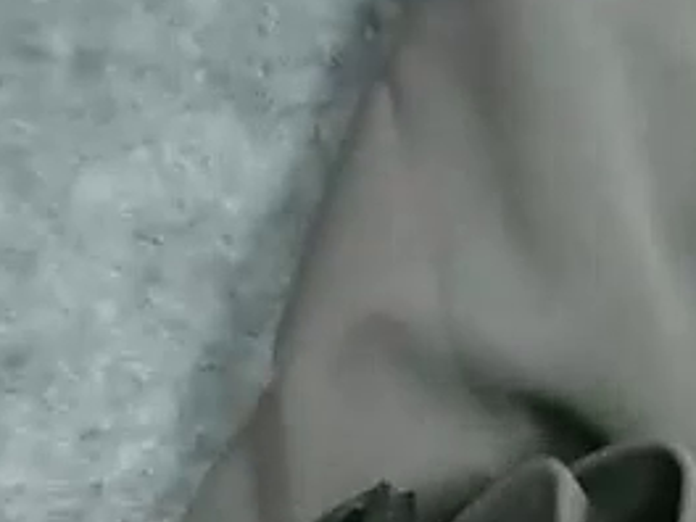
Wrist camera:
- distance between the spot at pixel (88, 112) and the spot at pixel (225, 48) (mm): 19
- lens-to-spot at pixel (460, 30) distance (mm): 151
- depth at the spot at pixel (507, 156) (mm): 149
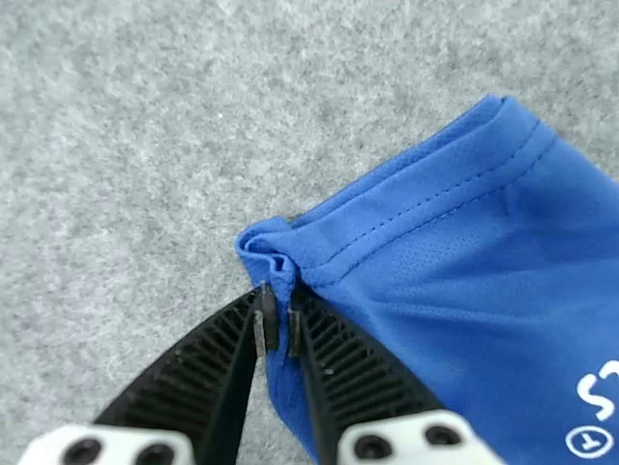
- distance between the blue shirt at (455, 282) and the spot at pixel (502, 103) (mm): 51
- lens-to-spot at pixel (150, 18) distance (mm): 117
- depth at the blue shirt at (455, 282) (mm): 126
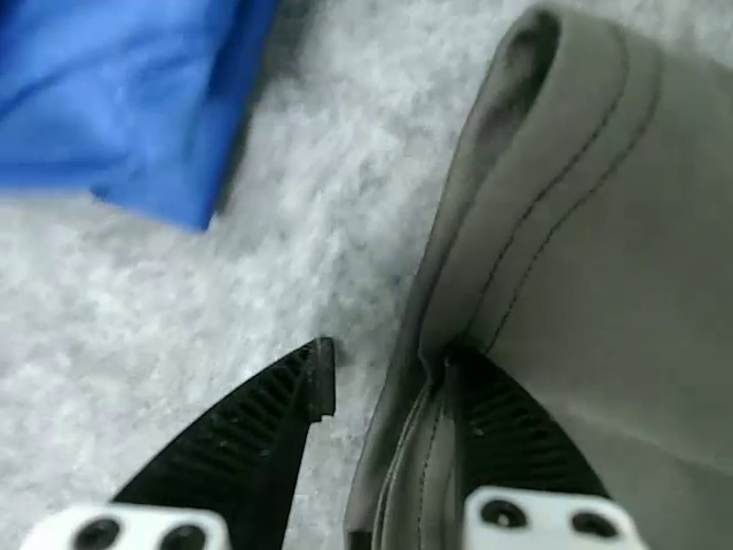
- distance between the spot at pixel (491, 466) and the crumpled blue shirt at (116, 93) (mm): 77
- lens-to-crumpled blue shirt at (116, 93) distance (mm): 66
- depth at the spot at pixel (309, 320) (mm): 118
